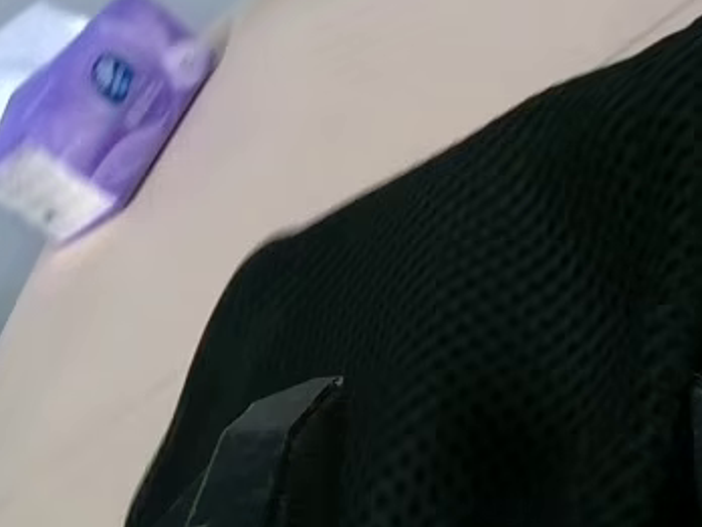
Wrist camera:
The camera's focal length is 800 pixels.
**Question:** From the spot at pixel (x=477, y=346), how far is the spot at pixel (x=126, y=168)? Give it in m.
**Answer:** 0.362 m.

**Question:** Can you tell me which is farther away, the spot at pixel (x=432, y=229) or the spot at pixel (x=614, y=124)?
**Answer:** The spot at pixel (x=432, y=229).

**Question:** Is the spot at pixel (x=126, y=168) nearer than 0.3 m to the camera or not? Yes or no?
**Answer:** No.

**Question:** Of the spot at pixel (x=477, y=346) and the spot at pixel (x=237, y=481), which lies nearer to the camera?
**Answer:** The spot at pixel (x=237, y=481).

